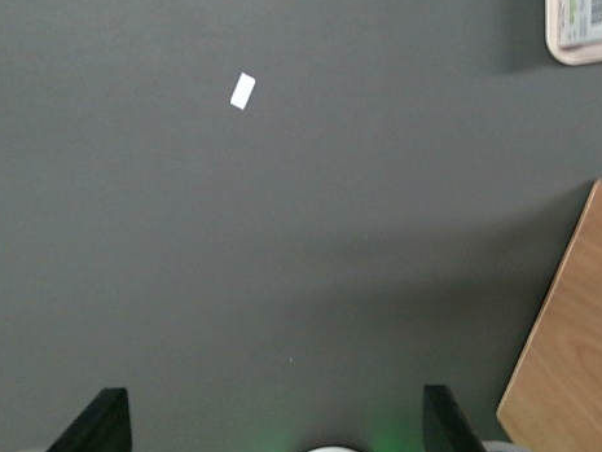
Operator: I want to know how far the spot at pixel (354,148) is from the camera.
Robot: 60.9cm
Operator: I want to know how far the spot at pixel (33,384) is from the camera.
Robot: 69.0cm
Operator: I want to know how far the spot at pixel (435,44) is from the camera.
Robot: 57.8cm
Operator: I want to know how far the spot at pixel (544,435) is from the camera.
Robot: 59.4cm
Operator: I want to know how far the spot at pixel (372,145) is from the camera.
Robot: 60.8cm
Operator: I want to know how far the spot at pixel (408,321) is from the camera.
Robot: 67.3cm
